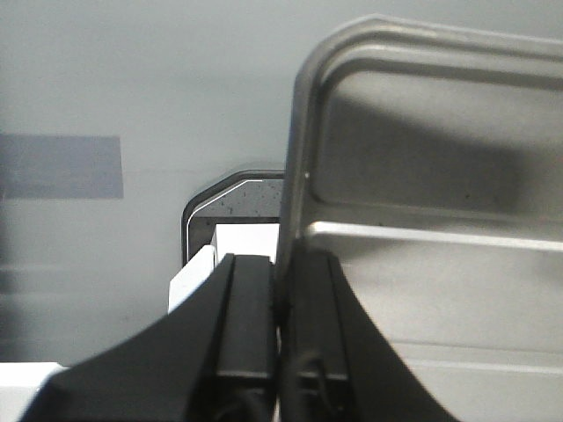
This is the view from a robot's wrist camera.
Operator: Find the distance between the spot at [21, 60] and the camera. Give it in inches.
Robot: 39.0 inches
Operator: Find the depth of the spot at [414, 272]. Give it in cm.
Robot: 14.3 centimeters
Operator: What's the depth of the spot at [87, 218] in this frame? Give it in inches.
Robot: 37.5 inches
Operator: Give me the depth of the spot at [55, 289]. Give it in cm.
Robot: 106.7 centimeters
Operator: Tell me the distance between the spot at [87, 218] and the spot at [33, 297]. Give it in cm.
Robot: 45.5 centimeters
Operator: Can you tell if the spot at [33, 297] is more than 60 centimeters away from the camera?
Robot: yes
